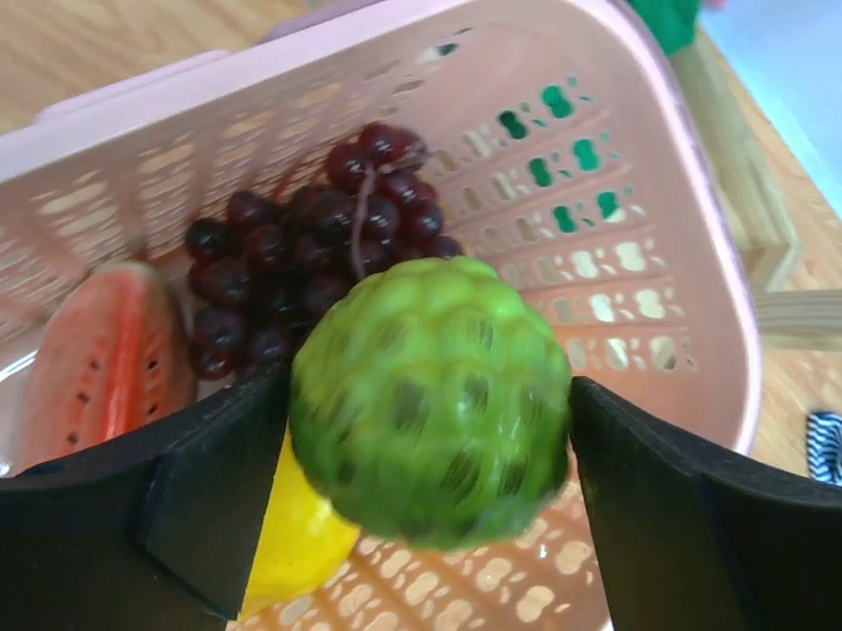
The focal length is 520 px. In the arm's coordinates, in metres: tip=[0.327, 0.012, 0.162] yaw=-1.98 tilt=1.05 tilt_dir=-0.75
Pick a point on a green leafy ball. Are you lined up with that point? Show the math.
Green leafy ball: at (430, 420)
Spot straight below the gripper: (426, 384)
Gap right in the image ≈ -0.019 m
Gap up in the image ≈ -0.006 m
Image right, in the arm's axes = (cos(yaw), sin(yaw)) = (cos(-1.98), sin(-1.98)) = (-0.398, -0.917)
Image up, in the arm's axes = (-sin(yaw), cos(yaw)) = (0.917, -0.398)
Move = gap right · image right + gap up · image up = -0.019 · (-0.398, -0.917) + (-0.006) · (0.917, -0.398) = (0.002, 0.020) m
New position = tip + move = (0.327, 0.012) + (0.002, 0.020) = (0.329, 0.032) m
Length of the move = √(0.002² + 0.020²) = 0.02010 m
Lined up (within 0.02 m)? 0.02010 ≥ 0.02, so no
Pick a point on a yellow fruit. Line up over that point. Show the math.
Yellow fruit: at (305, 542)
Spot straight below the gripper: (426, 384)
Gap right in the image ≈ -0.018 m
Gap up in the image ≈ -0.058 m
Image right, in the arm's axes = (cos(yaw), sin(yaw)) = (cos(-1.98), sin(-1.98)) = (-0.398, -0.917)
Image up, in the arm's axes = (-sin(yaw), cos(yaw)) = (0.917, -0.398)
Move = gap right · image right + gap up · image up = -0.018 · (-0.398, -0.917) + (-0.058) · (0.917, -0.398) = (-0.046, 0.040) m
New position = tip + move = (0.327, 0.012) + (-0.046, 0.040) = (0.281, 0.052) m
Length of the move = √((-0.046)² + 0.040²) = 0.061 m
Lined up before the move (within 0.02 m)? 0.061 ≥ 0.02, so no
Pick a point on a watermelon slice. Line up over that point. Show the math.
Watermelon slice: at (112, 371)
Spot straight below the gripper: (426, 384)
Gap right in the image ≈ -0.081 m
Gap up in the image ≈ 0.001 m
Image right, in the arm's axes = (cos(yaw), sin(yaw)) = (cos(-1.98), sin(-1.98)) = (-0.398, -0.917)
Image up, in the arm's axes = (-sin(yaw), cos(yaw)) = (0.917, -0.398)
Move = gap right · image right + gap up · image up = -0.081 · (-0.398, -0.917) + 0.001 · (0.917, -0.398) = (0.033, 0.074) m
New position = tip + move = (0.327, 0.012) + (0.033, 0.074) = (0.360, 0.086) m
Length of the move = √(0.033² + 0.074²) = 0.081 m
Lined up before the move (within 0.02 m)? 0.081 ≥ 0.02, so no
